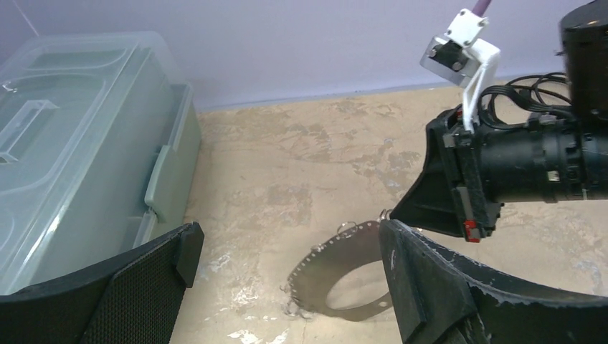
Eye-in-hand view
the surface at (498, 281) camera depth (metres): 0.079
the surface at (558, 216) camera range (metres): 0.470
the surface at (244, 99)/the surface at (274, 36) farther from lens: surface at (244, 99)
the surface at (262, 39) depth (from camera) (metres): 0.589
